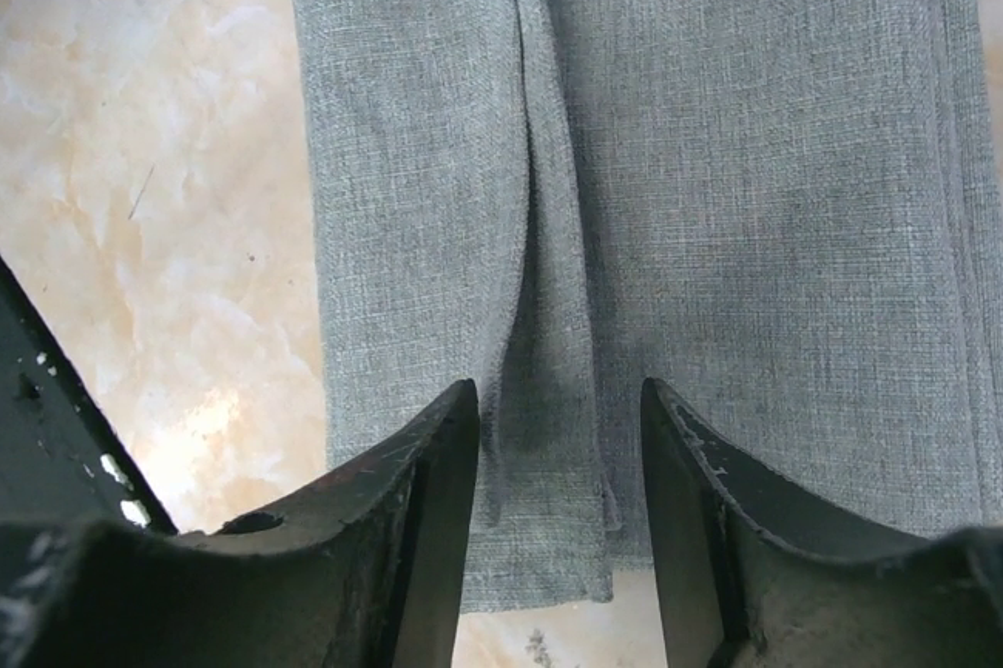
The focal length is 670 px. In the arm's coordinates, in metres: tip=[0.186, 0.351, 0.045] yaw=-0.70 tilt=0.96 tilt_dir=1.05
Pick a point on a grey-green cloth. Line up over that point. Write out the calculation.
Grey-green cloth: pixel (651, 162)
Going straight down, the gripper lands at: (579, 389)
Error right in the picture ~ 0.017 m
Error up in the picture ~ 0.059 m
Picture right, in the arm's axes = (cos(yaw), sin(yaw)) = (cos(-0.70), sin(-0.70)) = (0.765, -0.644)
Picture up, in the arm's axes = (-sin(yaw), cos(yaw)) = (0.644, 0.765)
Move = error right * picture right + error up * picture up = 0.017 * (0.765, -0.644) + 0.059 * (0.644, 0.765) = (0.051, 0.034) m
Goal = tip + move = (0.186, 0.351) + (0.051, 0.034) = (0.237, 0.385) m
Distance to move = sqrt(0.051**2 + 0.034**2) = 0.061 m
Lined up before the move (within 0.02 m)? 0.061 >= 0.02, so no
